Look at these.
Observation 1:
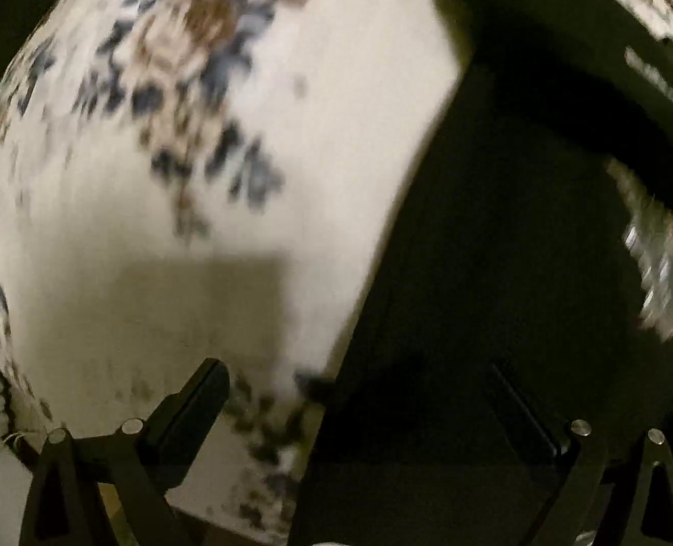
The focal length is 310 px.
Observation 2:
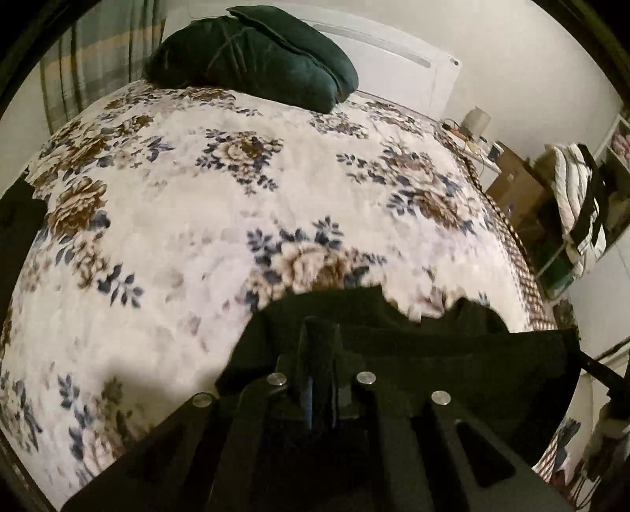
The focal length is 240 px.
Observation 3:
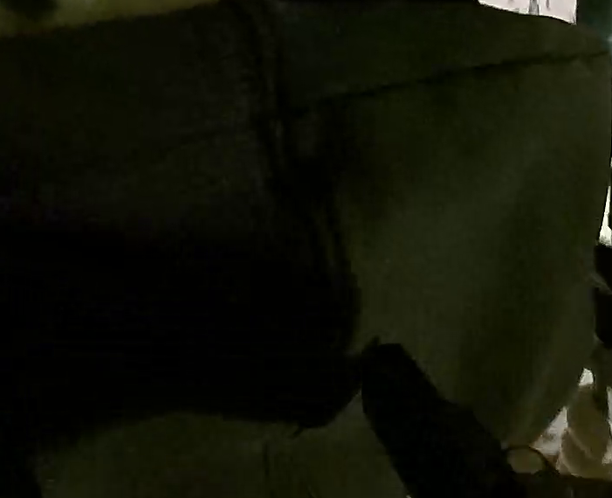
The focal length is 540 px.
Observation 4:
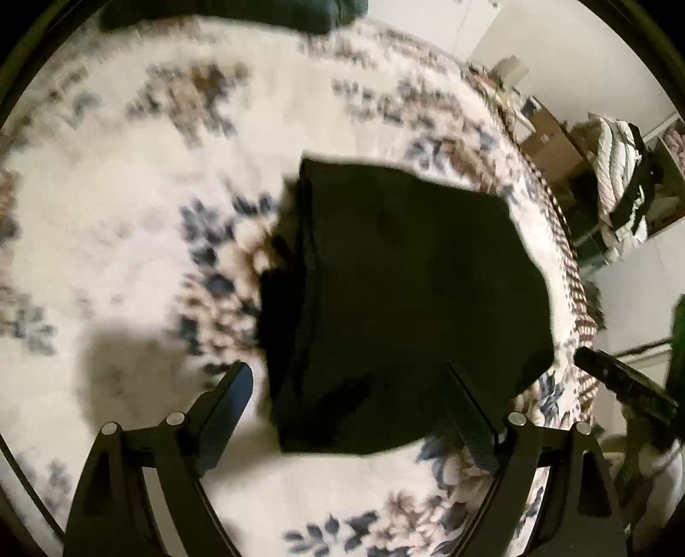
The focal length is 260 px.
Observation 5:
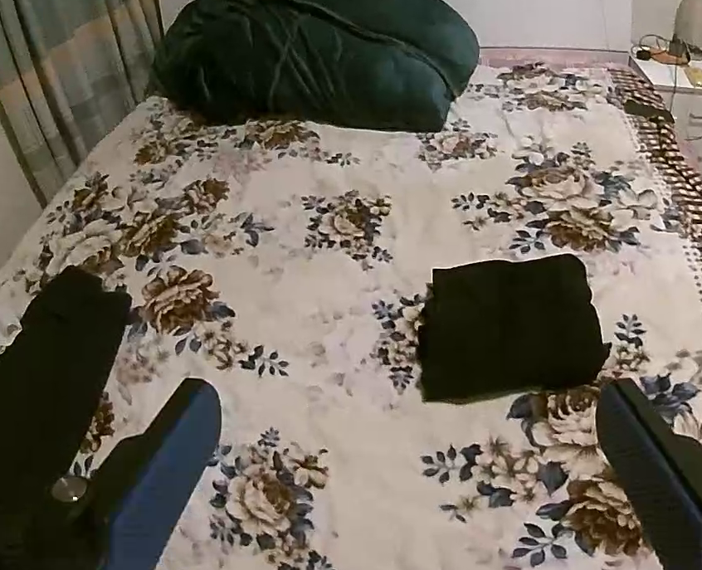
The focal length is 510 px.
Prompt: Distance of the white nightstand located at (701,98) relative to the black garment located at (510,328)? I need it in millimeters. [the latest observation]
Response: 1322 millimetres

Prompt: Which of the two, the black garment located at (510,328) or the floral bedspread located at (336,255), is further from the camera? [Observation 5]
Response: The floral bedspread

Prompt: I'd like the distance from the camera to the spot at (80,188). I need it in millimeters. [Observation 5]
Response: 1254 millimetres

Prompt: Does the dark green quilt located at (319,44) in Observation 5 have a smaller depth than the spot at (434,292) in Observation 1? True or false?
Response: False

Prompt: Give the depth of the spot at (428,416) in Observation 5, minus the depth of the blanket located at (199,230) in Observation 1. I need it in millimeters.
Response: 580 millimetres

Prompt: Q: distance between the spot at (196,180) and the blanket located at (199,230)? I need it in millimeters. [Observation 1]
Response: 25 millimetres

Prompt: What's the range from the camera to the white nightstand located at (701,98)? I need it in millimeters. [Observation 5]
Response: 1369 millimetres

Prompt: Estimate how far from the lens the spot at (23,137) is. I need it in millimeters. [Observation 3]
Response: 76 millimetres

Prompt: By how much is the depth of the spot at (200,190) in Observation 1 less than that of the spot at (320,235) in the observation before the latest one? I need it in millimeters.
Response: 62 millimetres

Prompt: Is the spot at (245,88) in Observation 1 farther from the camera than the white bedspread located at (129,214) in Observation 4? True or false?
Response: False

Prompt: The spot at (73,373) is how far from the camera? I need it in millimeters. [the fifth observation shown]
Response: 797 millimetres

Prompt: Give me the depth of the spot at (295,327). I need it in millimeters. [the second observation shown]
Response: 256 millimetres

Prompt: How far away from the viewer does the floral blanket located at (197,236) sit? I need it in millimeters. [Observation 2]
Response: 310 millimetres

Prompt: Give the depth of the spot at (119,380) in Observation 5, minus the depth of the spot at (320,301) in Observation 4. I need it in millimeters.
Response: 644 millimetres

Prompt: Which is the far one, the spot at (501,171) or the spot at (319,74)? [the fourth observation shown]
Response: The spot at (501,171)

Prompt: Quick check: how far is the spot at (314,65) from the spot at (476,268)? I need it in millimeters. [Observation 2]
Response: 814 millimetres

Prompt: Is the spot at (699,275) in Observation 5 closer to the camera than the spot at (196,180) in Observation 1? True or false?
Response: False

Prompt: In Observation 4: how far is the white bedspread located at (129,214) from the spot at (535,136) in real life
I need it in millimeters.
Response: 1822 millimetres

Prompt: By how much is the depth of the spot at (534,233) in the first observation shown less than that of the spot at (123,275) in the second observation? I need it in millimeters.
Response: 116 millimetres

